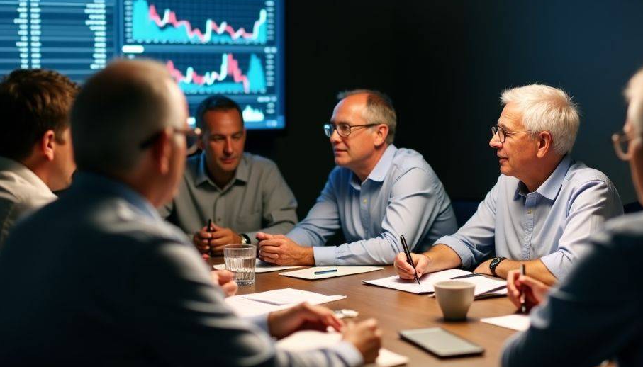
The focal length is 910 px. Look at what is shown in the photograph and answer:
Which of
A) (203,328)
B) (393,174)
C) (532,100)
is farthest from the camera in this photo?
(393,174)

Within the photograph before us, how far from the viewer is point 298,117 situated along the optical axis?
16.3 ft

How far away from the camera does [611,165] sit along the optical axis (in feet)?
12.2

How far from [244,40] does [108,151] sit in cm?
310

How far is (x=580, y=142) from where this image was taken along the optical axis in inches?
154

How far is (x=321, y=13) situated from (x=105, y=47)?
1.22 meters

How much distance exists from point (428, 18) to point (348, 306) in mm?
2849

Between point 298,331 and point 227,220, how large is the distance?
7.33 feet

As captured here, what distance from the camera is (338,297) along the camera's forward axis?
2555 millimetres

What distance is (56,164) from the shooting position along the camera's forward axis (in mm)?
2426

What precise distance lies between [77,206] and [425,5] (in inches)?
144

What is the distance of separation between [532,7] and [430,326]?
2424mm

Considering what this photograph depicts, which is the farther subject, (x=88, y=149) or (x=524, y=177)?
(x=524, y=177)

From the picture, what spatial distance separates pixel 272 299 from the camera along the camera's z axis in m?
2.54

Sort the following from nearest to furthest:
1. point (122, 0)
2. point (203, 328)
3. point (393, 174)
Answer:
point (203, 328) < point (393, 174) < point (122, 0)

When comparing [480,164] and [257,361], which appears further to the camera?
[480,164]

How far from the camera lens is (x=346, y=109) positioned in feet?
12.4

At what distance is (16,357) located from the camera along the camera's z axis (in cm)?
160

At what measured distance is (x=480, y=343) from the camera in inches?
78.7

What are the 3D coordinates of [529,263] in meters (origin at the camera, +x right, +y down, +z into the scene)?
(0.64, 0.25, 2.77)

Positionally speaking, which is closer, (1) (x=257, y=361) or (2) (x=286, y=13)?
(1) (x=257, y=361)

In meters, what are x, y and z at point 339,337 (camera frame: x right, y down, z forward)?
(0.04, 0.34, 2.02)

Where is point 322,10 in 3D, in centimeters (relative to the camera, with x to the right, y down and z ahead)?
(1, -96, 499)
